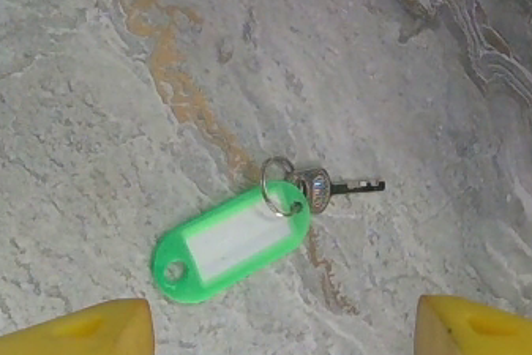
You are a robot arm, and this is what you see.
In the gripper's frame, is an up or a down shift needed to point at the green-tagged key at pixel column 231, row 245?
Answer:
down
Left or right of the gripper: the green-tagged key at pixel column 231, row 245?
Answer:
left
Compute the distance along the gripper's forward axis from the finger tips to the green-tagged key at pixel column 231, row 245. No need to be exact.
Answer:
71 millimetres
